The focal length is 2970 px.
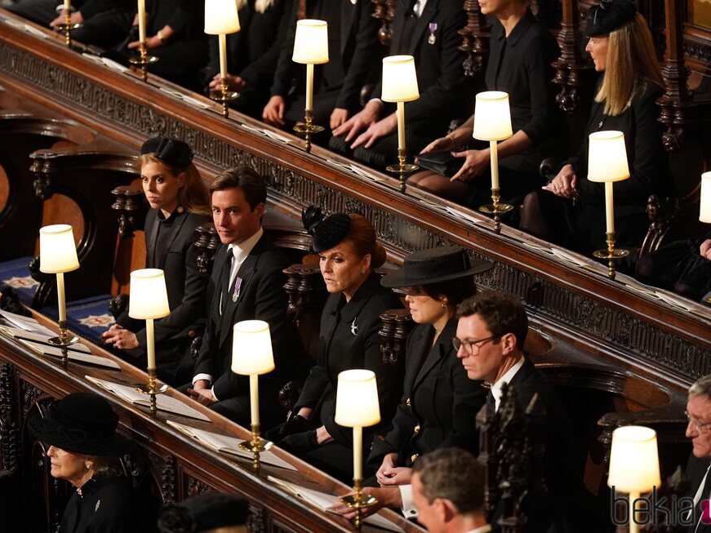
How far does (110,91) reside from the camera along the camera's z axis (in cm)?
1476

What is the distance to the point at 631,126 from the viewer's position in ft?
38.0

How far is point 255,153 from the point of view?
1322 cm

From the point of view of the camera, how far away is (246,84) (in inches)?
604

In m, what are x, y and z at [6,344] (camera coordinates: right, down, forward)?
(-1.33, 0.30, 11.36)

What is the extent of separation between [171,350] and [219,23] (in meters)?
1.47

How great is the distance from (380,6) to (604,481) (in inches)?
192

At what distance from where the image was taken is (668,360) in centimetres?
988

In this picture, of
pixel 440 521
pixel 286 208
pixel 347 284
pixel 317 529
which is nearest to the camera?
pixel 440 521

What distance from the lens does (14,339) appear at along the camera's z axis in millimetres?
11335

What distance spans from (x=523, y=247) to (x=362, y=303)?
0.62 meters

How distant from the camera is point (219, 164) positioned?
13.7 meters

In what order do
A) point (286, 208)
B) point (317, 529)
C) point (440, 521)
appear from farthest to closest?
point (286, 208) → point (317, 529) → point (440, 521)

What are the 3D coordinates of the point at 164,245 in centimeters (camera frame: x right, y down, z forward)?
(-83, -9, 1284)

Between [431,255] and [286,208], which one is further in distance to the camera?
[286,208]

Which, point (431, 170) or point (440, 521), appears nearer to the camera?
point (440, 521)

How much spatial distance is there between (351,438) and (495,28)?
2.85 metres

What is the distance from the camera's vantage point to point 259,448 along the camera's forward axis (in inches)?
372

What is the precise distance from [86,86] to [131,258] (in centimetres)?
111

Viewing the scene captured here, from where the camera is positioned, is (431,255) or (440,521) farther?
(431,255)

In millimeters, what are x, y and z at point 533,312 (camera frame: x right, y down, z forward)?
(650, 167, 10829)

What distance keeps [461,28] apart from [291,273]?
242 cm

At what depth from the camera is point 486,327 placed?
8.95 metres
